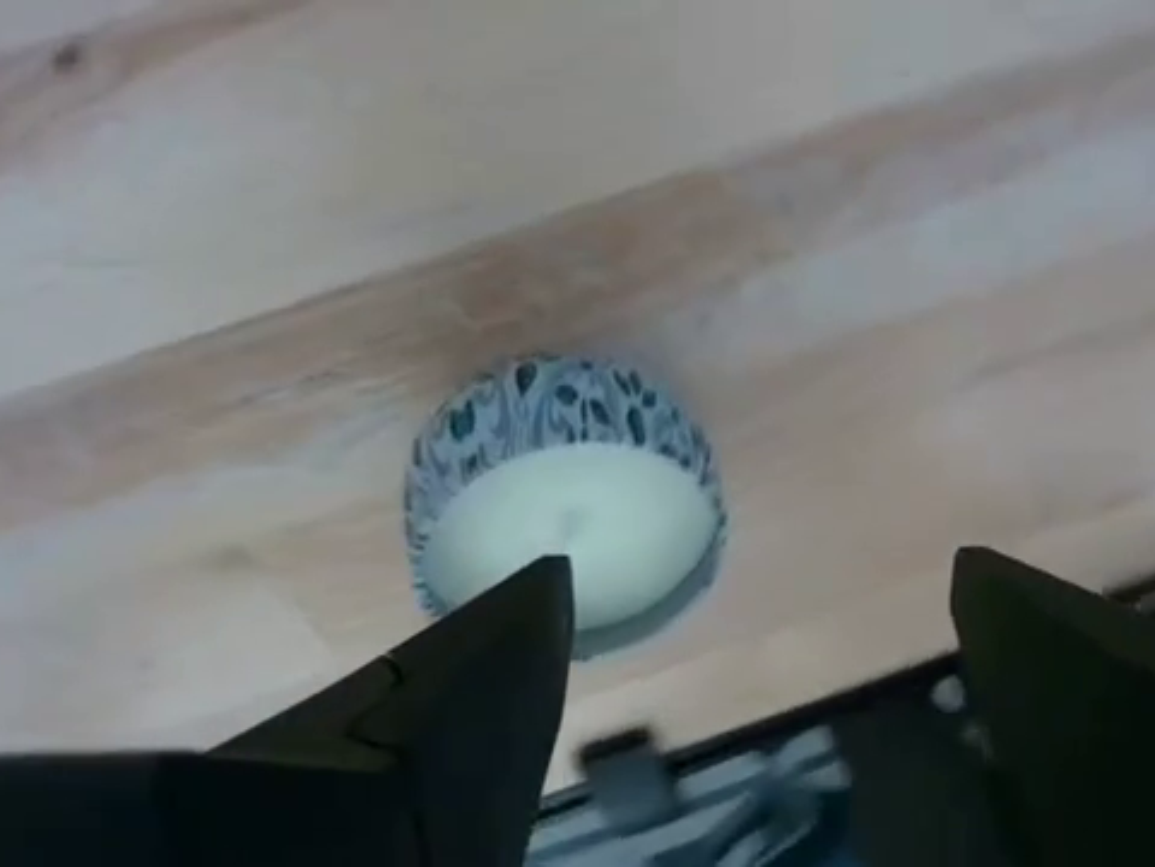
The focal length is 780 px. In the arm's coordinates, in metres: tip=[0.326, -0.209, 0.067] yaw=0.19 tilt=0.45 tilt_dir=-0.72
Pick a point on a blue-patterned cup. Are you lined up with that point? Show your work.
Blue-patterned cup: pixel (561, 492)
Where the gripper would land: (662, 374)
Error right in the image ≈ -0.023 m
Error up in the image ≈ -0.013 m
Image right, in the arm's axes = (cos(yaw), sin(yaw)) = (cos(0.19), sin(0.19)) = (0.982, 0.189)
Image up, in the arm's axes = (-sin(yaw), cos(yaw)) = (-0.189, 0.982)
Move = error right × image right + error up × image up = -0.023 × (0.982, 0.189) + (-0.013) × (-0.189, 0.982) = (-0.020, -0.017) m
Target = tip + move = (0.326, -0.209) + (-0.020, -0.017) = (0.306, -0.226) m
Length of the move = √((-0.020)² + (-0.017)²) = 0.026 m
Lined up (within 0.02 m)? 0.026 ≥ 0.02, so no
